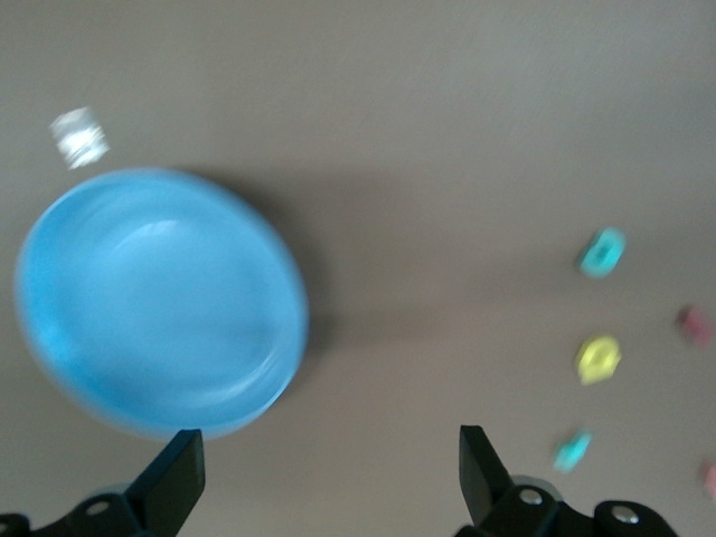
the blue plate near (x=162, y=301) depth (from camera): 31.3 centimeters
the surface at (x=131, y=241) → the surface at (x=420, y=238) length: 20.1 centimeters
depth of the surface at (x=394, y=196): 29.2 centimeters
